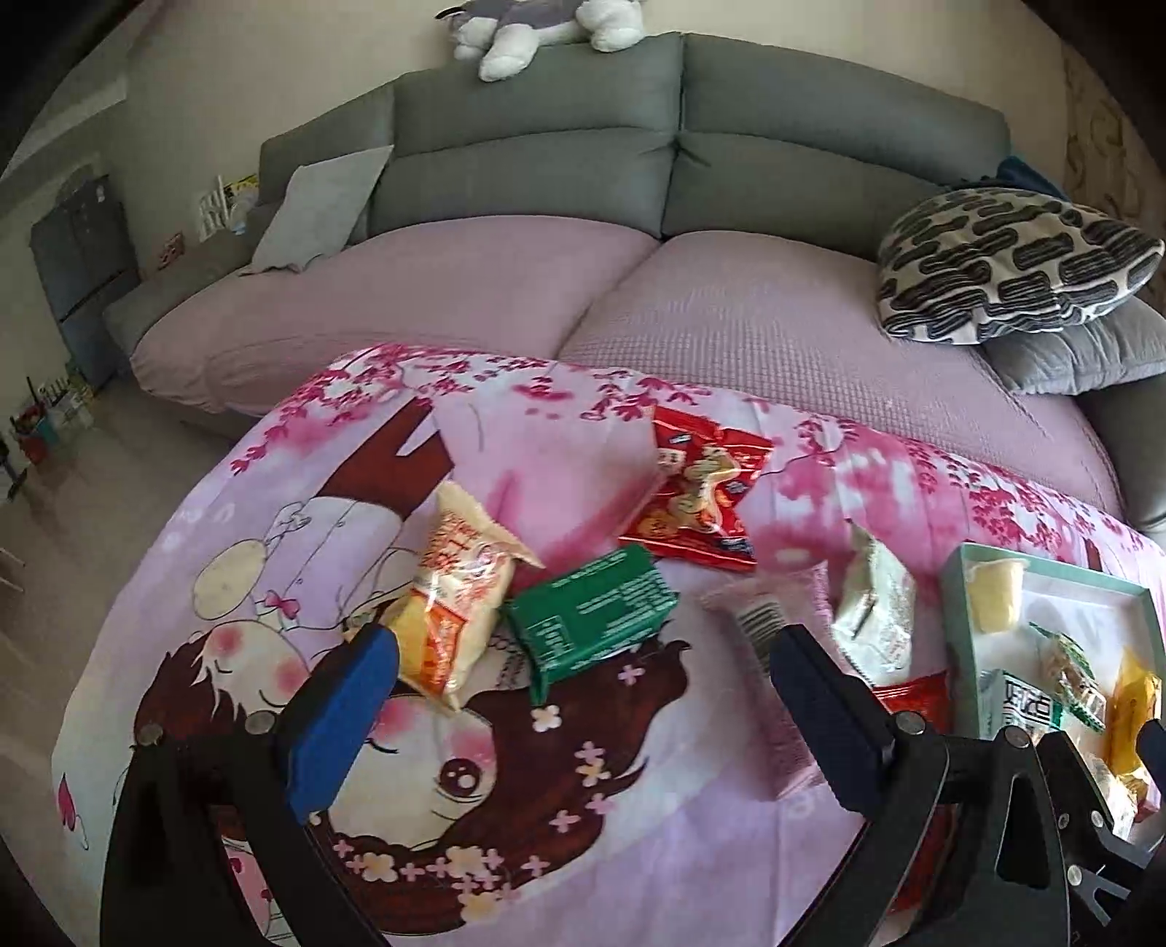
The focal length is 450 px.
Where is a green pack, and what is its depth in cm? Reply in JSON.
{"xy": [591, 620], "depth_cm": 18.9}
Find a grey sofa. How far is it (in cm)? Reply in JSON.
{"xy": [656, 146], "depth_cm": 68.4}
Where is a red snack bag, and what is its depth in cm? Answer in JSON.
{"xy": [697, 503], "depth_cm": 21.8}
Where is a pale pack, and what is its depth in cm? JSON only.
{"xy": [875, 609], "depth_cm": 16.5}
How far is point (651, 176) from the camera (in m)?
0.711
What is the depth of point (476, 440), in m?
0.297
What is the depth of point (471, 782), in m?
0.163
